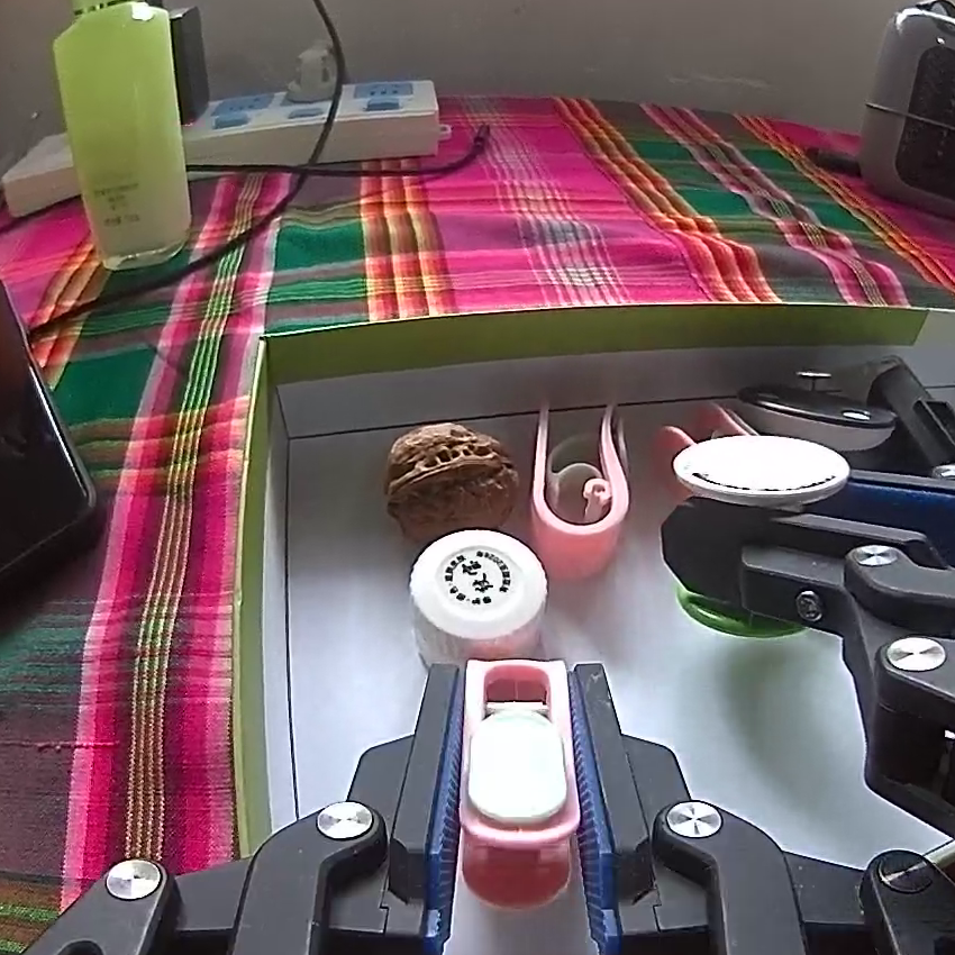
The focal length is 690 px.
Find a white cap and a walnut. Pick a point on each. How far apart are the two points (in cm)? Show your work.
White cap: pixel (478, 597), depth ≈ 13.2 cm
Walnut: pixel (453, 479), depth ≈ 14.8 cm
Offset in the image plane ≈ 2.4 cm
Depth offset = 14.8 - 13.2 = 1.6 cm
Distance = √(offset in the image plane² + depth offset²) = √(2.4² + 1.6²) = 2.9 cm
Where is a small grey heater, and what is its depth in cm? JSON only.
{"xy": [947, 108], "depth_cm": 30.7}
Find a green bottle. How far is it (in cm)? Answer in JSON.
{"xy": [121, 97], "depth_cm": 19.7}
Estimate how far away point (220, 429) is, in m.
0.19
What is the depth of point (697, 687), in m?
0.14
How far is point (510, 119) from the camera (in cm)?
38.2
